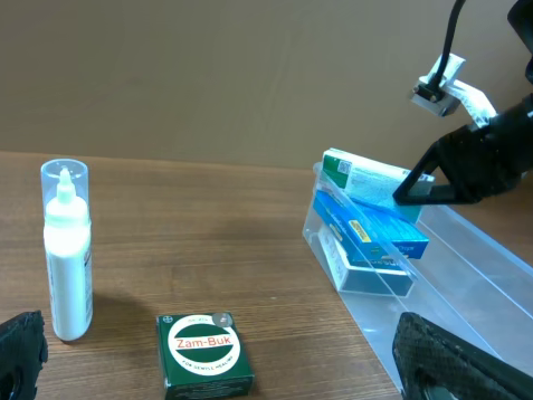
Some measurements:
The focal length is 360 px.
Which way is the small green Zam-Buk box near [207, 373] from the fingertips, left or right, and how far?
0.4 in to the left.
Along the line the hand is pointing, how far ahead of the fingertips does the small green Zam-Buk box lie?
4.2 in.
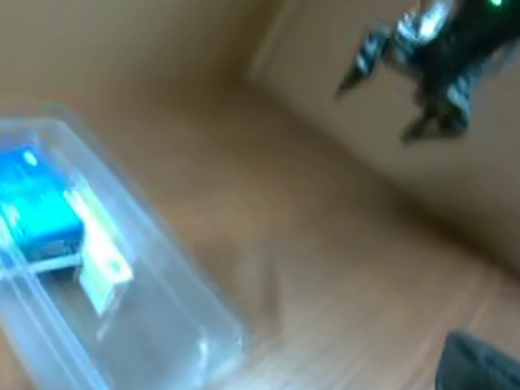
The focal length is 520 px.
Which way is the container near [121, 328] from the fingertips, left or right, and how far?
2.6 in to the left.
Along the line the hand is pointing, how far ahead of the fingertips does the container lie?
11.6 in.
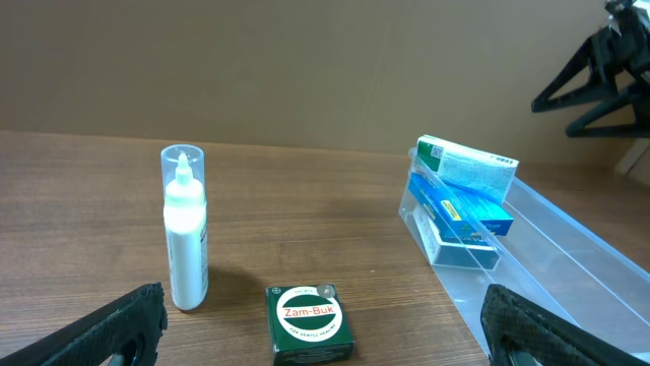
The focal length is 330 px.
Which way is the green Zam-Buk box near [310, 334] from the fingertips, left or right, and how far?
0.5 in to the left.
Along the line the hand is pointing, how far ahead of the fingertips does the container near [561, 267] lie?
8.3 in.
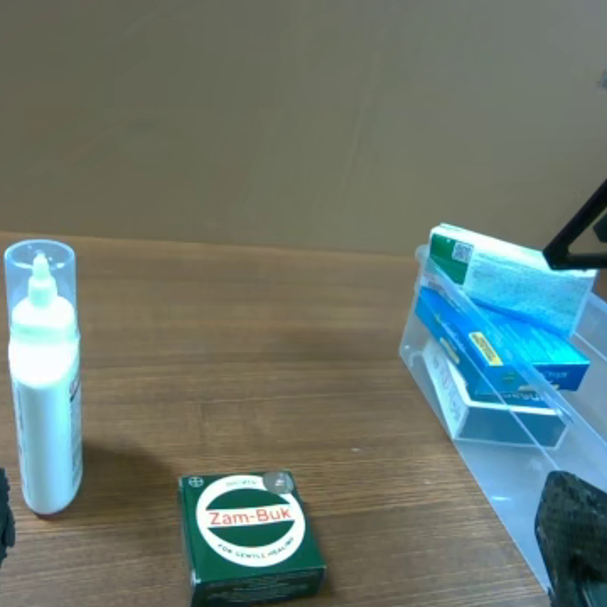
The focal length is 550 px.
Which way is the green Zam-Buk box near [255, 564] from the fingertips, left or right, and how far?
0.4 in to the left.
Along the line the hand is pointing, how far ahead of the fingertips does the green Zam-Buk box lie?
4.2 in.
